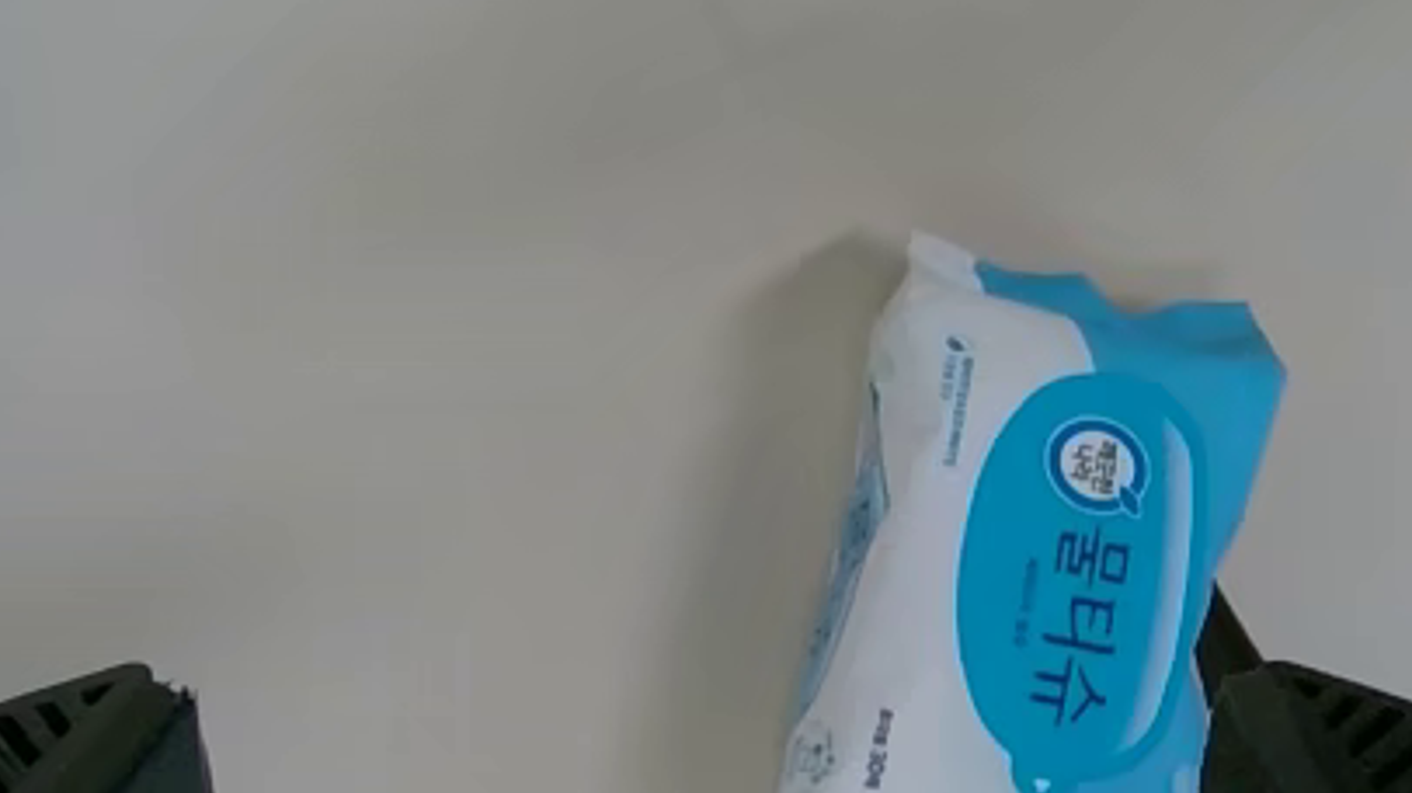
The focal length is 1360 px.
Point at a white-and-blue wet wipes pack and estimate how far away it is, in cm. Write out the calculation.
Location: (989, 787)
Endpoints: (833, 576), (1191, 652)
Span in pixels = √((1191 − 833)² + (652 − 576)²) = 366 px
Physical span ≈ 6.9 cm
Distance = focal length × physical span ÷ span in pixels = 1360 × 6.9 ÷ 366 = 25.6 cm
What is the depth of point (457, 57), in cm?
30.1
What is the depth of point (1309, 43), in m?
0.34
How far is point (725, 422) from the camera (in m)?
0.30
